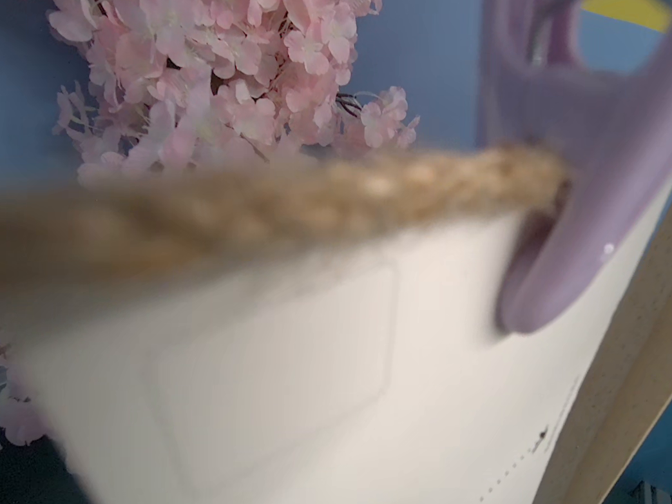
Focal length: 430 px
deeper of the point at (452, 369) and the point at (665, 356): The point at (665, 356)
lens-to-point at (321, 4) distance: 35cm
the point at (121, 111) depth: 37cm
